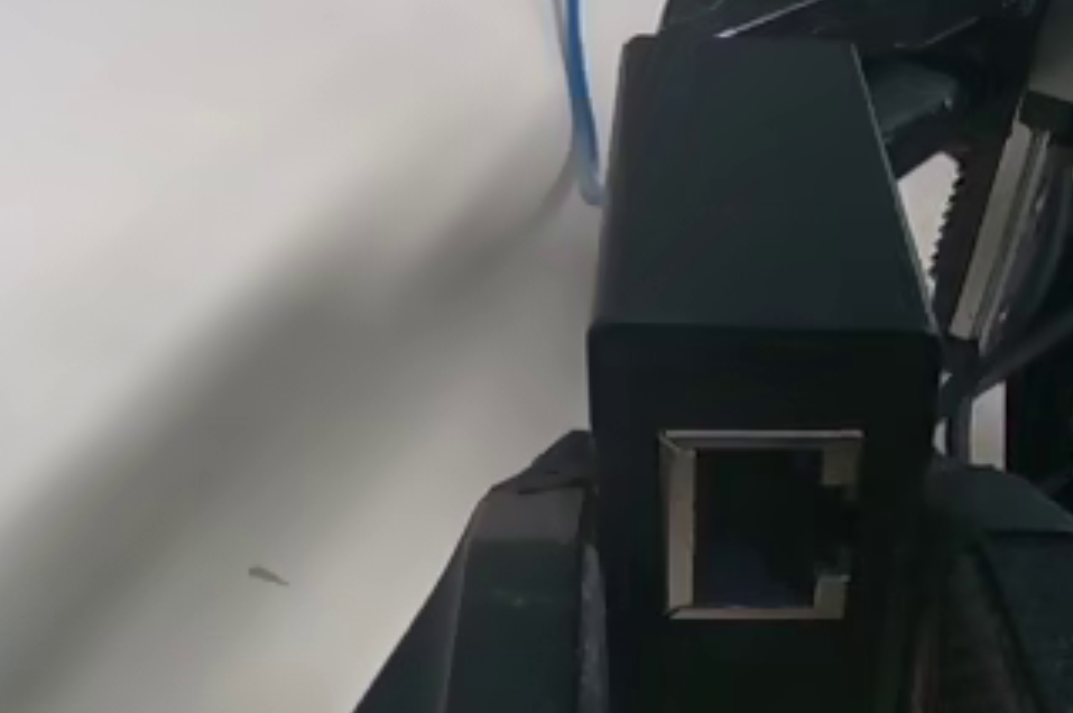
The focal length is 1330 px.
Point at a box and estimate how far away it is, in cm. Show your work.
Pixel: (761, 472)
Edges: (600, 497), (919, 497)
Apparent span = 919 − 600 = 319 px
Physical span ≈ 1.9 cm
Distance from the camera = focal length × physical span / apparent span = 1330 × 1.9 / 319 = 7.9 cm
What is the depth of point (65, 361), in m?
0.215
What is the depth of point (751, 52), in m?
0.109
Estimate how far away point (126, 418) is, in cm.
21.4
